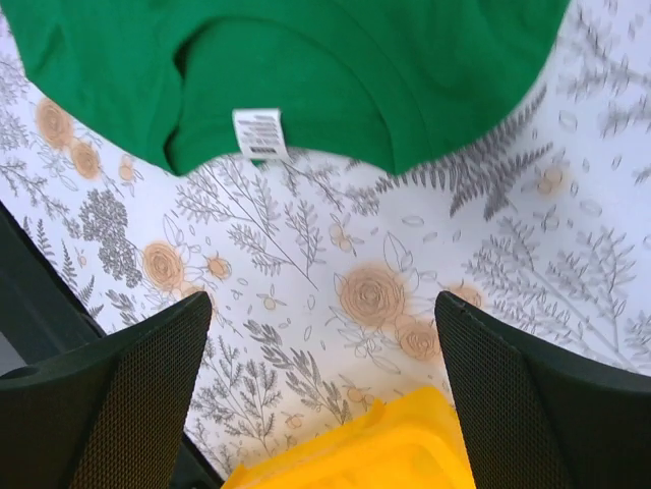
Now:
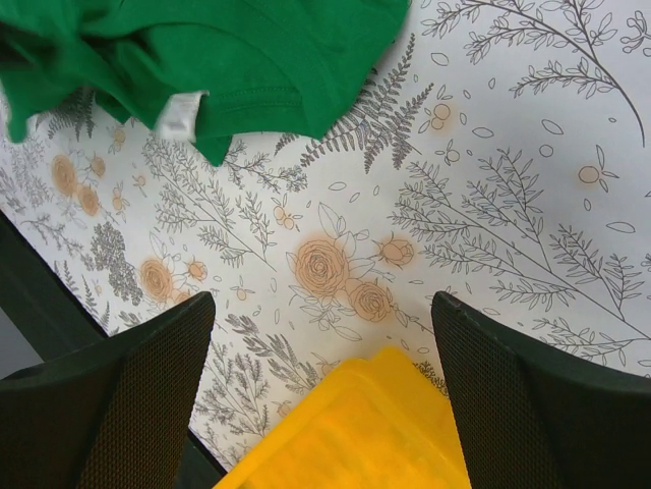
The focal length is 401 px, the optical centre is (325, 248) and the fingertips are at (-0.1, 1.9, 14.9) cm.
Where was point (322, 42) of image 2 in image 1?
[434, 76]
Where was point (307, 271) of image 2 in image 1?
[355, 297]
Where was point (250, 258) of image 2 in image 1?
[289, 269]
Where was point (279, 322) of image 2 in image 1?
[308, 339]
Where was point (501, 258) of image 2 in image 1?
[572, 328]
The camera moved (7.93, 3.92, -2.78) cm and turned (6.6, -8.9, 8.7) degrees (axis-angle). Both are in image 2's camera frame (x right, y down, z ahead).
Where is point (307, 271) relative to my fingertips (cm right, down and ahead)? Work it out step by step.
Same point in image 1: (355, 297)
Lens distortion: small
With the camera's turn undone = (355, 297) rotated by (-6.6, 8.9, -8.7) degrees = (431, 336)
Parallax in x = 431 − 307 = 124 px
Pixels from centre = 431 − 325 = 106 px
Depth = (focal length × move right − pixels from centre × move ahead) ÷ parallax = (401 × 7.93 − 106 × (-2.78)) ÷ 124 = (3179.93 − (-294.68)) ÷ 124 = 3474.61 ÷ 124 = 28.0 cm
Right of the camera = (x − centre x) × depth ÷ focal length = (307 − 325) × 28.0 ÷ 401 = -1.3 cm
Down from the camera = (y − centre y) × depth ÷ focal length = (271 − 248) × 28.0 ÷ 401 = 1.6 cm
From the fingertips = (right, down, depth) − fingertips = (-1.3, 1.6, 28.0) − (-0.1, 1.9, 14.9) = (-1.2, -0.3, 13.1) cm
Between the fingers? no
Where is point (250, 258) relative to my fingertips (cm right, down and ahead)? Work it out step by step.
Same point in image 1: (289, 269)
Lens distortion: small
With the camera's turn undone = (289, 269) rotated by (-6.6, 8.9, -8.7) degrees = (358, 316)
Parallax in x = 358 − 250 = 108 px
Pixels from centre = 358 − 325 = 33 px
Depth = (focal length × move right − pixels from centre × move ahead) ÷ parallax = (401 × 7.93 − 33 × (-2.78)) ÷ 108 = (3179.93 − (-91.74)) ÷ 108 = 3271.67 ÷ 108 = 30.3 cm
Right of the camera = (x − centre x) × depth ÷ focal length = (250 − 325) × 30.3 ÷ 401 = -5.7 cm
Down from the camera = (y − centre y) × depth ÷ focal length = (258 − 248) × 30.3 ÷ 401 = 0.8 cm
From the fingertips = (right, down, depth) − fingertips = (-5.7, 0.8, 30.3) − (-0.1, 1.9, 14.9) = (-5.6, -1.1, 15.4) cm
Between the fingers? no
